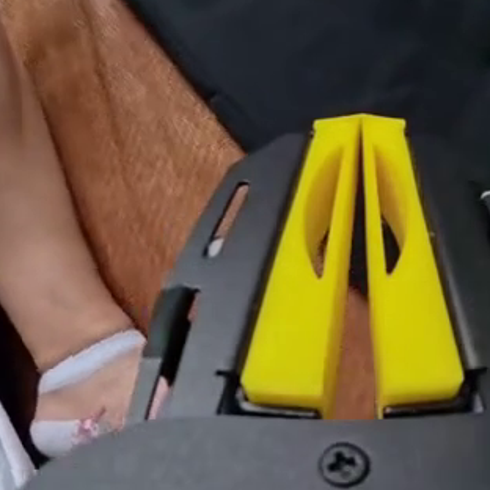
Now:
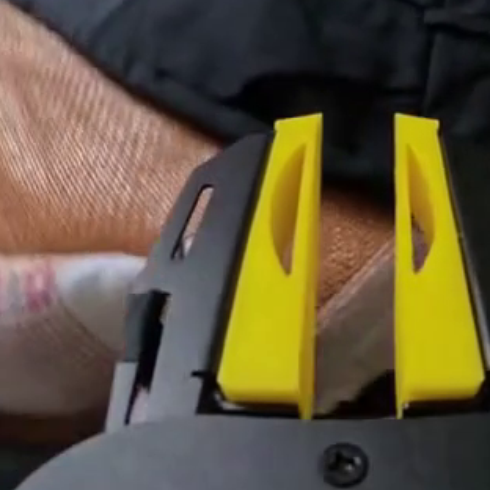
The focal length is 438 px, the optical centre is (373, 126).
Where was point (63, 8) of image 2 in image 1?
[250, 118]
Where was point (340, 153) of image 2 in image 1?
out of view
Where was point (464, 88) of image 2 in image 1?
out of view
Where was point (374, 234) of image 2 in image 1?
out of view
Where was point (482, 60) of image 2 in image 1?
out of view
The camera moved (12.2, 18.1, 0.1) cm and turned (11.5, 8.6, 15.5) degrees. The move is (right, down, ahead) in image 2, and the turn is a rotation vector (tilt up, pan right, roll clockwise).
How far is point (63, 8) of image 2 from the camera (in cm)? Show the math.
Match in image 1: (250, 118)
Lens distortion: too large to triangulate
Depth by eye ≈ 29.4 cm
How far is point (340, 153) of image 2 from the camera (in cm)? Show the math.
Match in image 1: out of view, so can't triangulate
Depth by eye ≈ 23.4 cm
